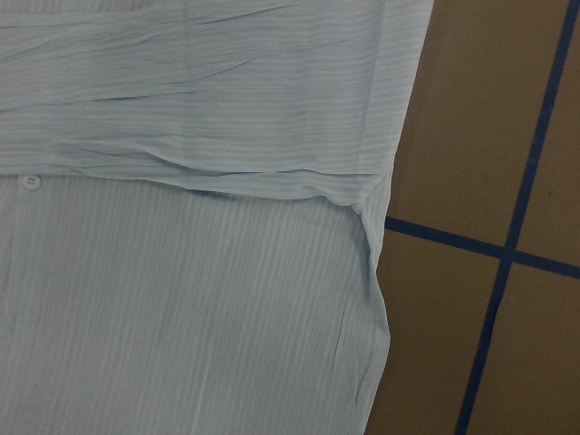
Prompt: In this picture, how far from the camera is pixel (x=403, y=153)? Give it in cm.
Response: 33.3 cm

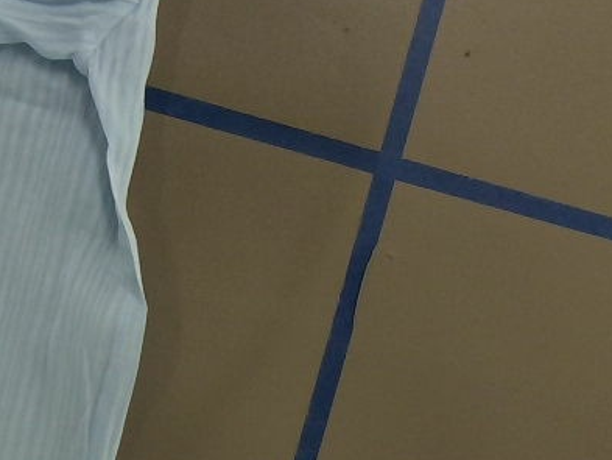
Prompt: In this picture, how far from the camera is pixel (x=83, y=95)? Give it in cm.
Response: 29.4 cm

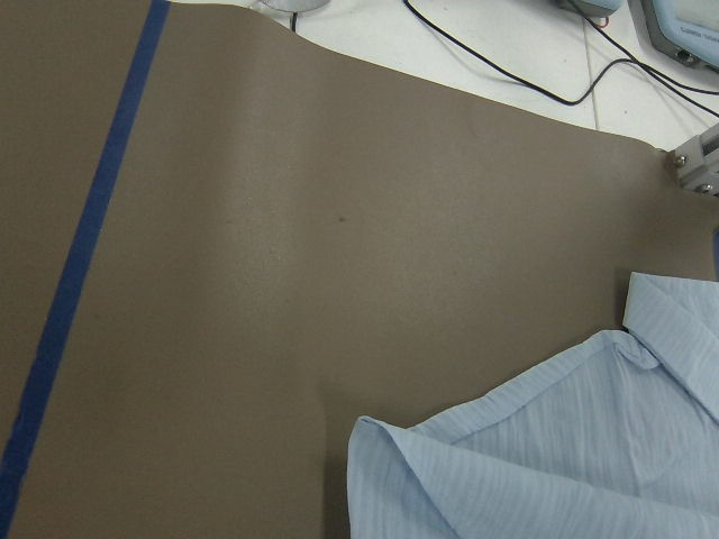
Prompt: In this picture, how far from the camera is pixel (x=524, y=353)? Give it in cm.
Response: 29.3 cm

